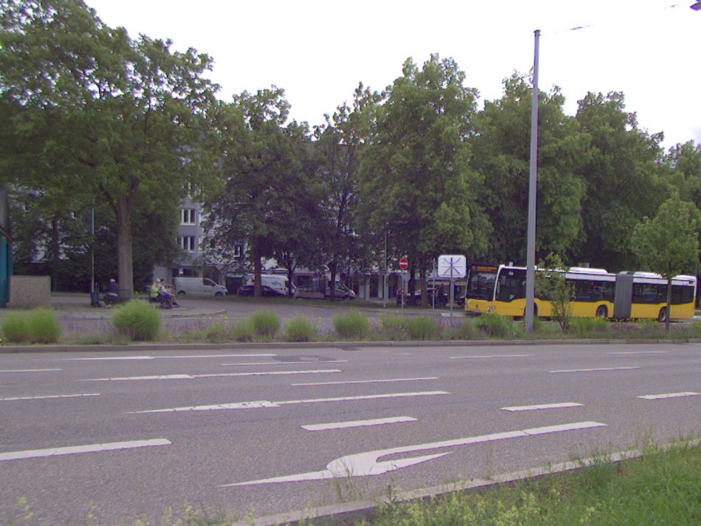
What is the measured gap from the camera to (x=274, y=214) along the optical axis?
4234 cm

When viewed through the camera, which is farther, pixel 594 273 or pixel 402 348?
pixel 594 273

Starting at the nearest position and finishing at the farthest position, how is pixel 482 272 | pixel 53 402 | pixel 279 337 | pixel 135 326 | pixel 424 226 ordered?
pixel 53 402
pixel 135 326
pixel 279 337
pixel 482 272
pixel 424 226

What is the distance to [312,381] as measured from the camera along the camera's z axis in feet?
31.5

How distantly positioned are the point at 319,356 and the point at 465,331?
327 inches

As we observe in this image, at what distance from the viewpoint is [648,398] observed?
8.85m

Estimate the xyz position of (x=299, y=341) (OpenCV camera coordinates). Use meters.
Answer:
(-1.36, 2.03, 16.47)

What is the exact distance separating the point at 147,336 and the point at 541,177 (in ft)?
98.0

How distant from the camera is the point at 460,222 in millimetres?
36178

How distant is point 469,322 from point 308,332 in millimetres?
6022

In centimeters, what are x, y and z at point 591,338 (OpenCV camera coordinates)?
(860, 262, 2234)

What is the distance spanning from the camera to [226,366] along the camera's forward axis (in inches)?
427

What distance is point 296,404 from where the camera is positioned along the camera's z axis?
7479 mm

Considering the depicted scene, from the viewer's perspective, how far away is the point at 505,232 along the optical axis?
40.4 metres

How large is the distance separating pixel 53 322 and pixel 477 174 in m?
26.8

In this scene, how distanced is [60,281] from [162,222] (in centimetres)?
876

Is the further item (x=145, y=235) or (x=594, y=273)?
(x=145, y=235)

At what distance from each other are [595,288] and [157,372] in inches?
1322

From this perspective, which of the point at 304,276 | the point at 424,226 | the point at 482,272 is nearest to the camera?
the point at 482,272

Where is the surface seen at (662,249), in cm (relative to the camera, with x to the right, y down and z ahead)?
(1292, -53, 2623)

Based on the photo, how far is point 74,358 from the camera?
11.3 meters

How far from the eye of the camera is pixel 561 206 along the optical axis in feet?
124

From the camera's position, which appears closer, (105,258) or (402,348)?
(402,348)
